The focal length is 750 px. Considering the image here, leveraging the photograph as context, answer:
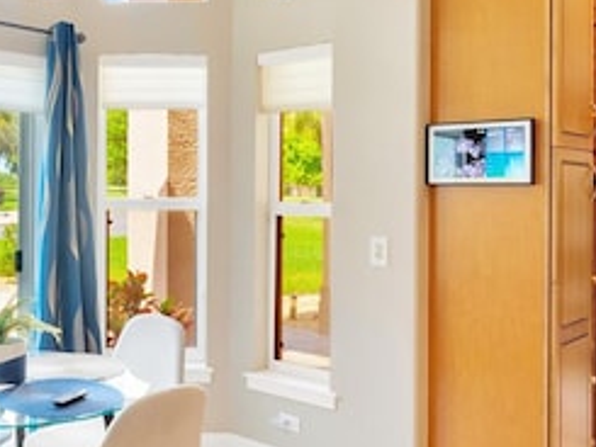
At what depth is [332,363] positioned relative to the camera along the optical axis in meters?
3.67

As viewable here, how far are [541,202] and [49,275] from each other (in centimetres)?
211

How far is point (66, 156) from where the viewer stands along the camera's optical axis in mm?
3449

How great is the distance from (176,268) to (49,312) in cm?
85

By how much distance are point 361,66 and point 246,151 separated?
75 cm

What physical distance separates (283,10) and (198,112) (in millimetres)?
679

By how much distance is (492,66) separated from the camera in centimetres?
334

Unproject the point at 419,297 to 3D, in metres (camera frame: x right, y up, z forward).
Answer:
(0.49, -0.31, 3.45)

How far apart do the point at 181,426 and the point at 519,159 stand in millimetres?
1895

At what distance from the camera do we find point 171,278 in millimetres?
4085

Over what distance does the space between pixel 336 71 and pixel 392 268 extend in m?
0.94

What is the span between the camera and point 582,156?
11.7 feet

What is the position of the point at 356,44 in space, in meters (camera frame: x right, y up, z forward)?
(0.24, 0.82, 3.55)

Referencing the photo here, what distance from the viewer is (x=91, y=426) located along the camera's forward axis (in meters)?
2.96

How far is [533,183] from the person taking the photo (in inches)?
128

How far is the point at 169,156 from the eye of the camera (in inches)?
159

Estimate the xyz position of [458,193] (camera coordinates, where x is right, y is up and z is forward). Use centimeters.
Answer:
(65, 13, 345)

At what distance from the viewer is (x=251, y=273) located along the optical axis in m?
3.93
